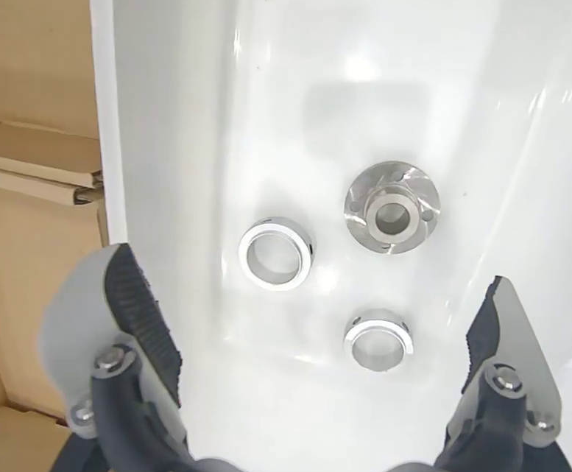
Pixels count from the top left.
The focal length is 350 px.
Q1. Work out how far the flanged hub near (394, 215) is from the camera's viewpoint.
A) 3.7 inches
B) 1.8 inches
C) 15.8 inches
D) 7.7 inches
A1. D) 7.7 inches

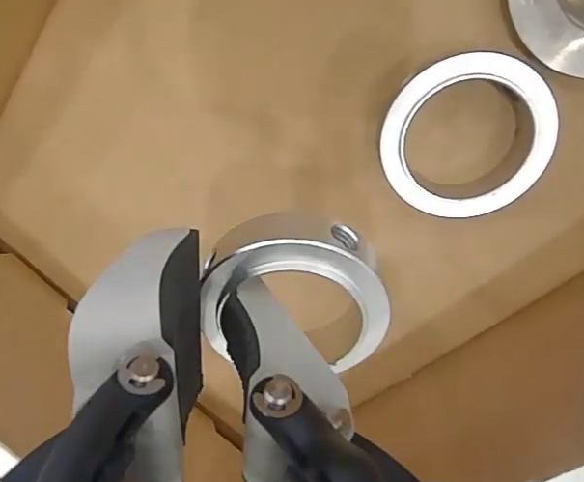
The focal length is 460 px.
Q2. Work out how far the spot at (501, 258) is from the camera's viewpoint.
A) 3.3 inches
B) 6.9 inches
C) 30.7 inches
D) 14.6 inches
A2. B) 6.9 inches

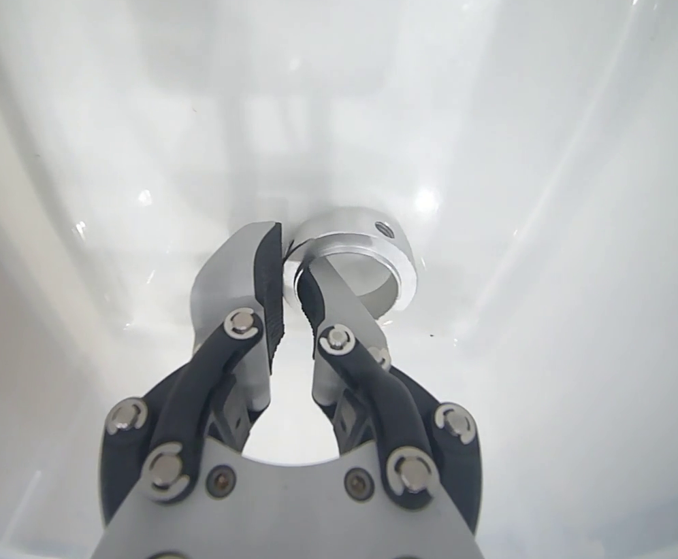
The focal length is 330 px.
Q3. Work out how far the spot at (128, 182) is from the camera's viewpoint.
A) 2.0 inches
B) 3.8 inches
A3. B) 3.8 inches

